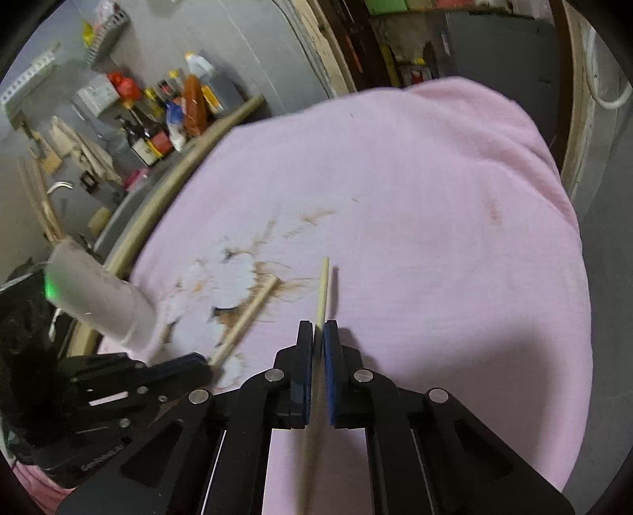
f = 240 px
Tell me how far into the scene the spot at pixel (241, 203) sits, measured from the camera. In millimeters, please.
~243 mm

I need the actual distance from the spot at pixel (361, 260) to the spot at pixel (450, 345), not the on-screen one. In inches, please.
~3.0 in

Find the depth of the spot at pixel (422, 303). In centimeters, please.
~12.0 cm

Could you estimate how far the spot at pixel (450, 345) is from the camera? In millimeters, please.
~101 mm

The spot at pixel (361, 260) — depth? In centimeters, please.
~15.2 cm

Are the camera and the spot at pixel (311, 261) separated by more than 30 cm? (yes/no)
no

